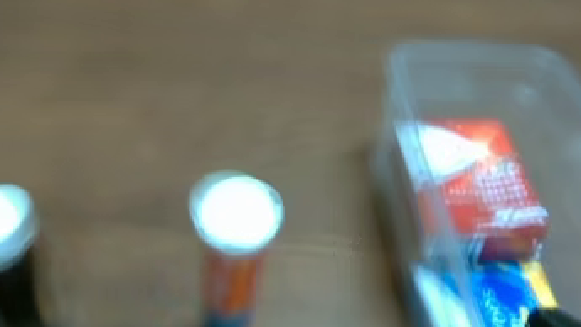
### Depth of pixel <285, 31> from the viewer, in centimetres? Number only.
55.0

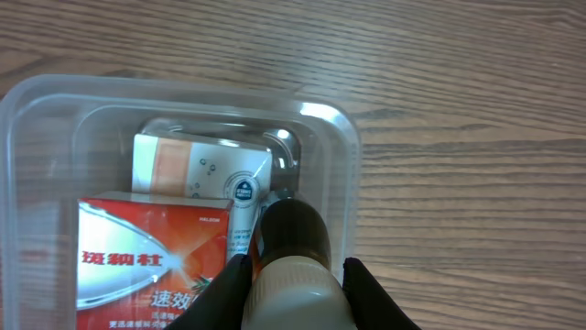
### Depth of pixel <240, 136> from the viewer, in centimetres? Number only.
20.6

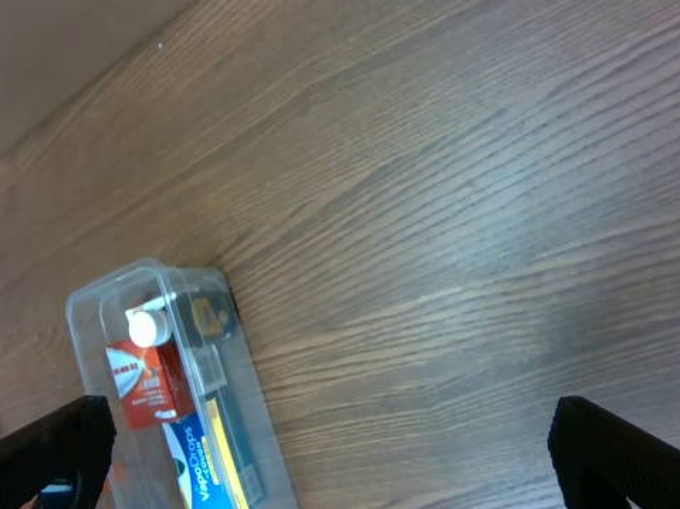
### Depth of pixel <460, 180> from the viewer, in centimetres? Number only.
38.5

